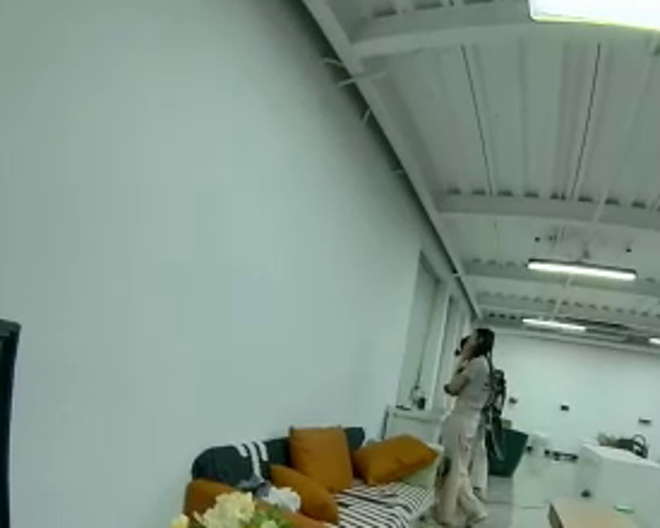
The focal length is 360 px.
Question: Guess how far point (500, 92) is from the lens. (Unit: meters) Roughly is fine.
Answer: I'd say 2.13 m.

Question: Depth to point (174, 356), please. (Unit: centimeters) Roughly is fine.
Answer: 123 cm, roughly.

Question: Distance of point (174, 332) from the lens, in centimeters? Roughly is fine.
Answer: The camera is 123 cm from point (174, 332).

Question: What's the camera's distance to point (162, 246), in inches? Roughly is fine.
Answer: It's roughly 48 in from the lens.

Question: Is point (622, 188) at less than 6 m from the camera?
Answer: Yes.

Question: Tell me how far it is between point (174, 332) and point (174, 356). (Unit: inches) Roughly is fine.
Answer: It comes to 3 in.

